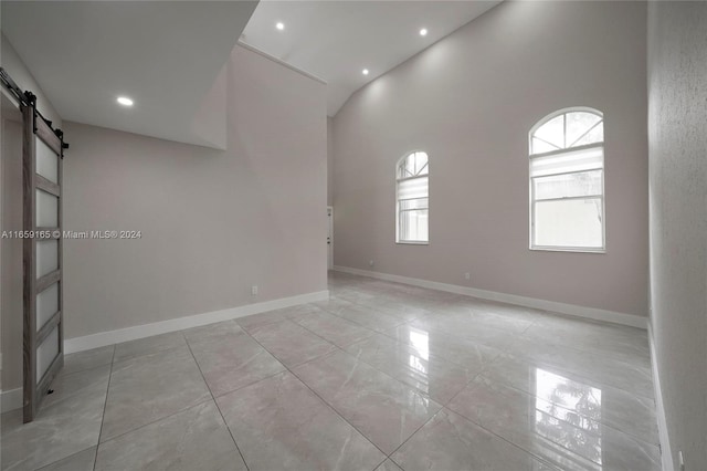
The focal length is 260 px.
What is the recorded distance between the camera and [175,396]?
2.05 metres

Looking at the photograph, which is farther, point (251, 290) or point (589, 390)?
point (251, 290)

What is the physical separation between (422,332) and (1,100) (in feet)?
13.7

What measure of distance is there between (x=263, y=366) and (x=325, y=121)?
13.9 feet

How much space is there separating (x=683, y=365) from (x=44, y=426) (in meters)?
3.60

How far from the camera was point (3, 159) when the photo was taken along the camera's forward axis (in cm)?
186

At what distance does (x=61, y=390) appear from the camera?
2160mm

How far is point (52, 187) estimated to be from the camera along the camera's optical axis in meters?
2.40

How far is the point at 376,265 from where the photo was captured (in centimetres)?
729

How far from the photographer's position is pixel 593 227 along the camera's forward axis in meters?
3.97

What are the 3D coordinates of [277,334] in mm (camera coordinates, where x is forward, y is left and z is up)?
(3266, 955, -1247)

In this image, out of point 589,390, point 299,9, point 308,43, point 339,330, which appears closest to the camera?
point 589,390

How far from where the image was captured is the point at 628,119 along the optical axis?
3576mm

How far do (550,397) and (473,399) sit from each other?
618 millimetres

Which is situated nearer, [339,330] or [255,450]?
[255,450]

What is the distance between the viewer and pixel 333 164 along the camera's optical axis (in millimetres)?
8828

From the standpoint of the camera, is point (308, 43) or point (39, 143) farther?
point (308, 43)

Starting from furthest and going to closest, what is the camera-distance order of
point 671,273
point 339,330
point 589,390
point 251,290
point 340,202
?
point 340,202 > point 251,290 > point 339,330 > point 589,390 > point 671,273

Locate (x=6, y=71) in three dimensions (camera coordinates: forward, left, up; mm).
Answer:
(1684, 2260, 1067)

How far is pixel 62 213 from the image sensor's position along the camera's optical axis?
2.73 metres

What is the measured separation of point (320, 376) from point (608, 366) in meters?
2.73

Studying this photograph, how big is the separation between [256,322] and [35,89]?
316 centimetres

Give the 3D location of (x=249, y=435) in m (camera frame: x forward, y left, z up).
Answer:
(1.65, 0.66, -1.27)
